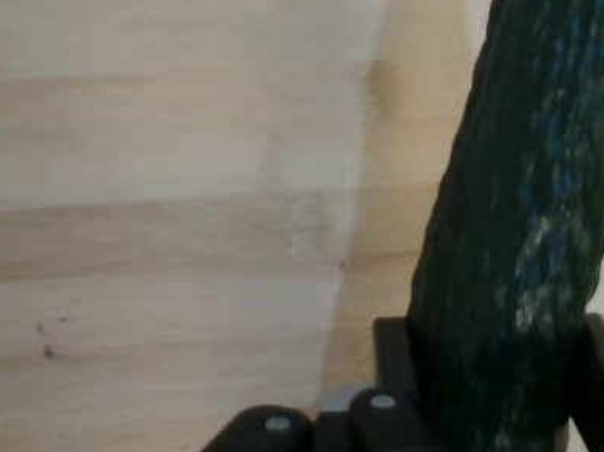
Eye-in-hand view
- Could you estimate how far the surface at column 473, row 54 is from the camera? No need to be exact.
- The depth is 34 cm.
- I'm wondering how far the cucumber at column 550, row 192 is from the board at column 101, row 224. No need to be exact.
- Roughly 19 cm in a straight line.
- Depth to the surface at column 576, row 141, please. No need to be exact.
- Depth: 16 cm.
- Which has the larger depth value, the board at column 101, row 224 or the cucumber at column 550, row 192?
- The board is farther.
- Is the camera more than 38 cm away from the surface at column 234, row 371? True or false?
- false
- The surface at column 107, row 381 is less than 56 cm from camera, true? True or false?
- true
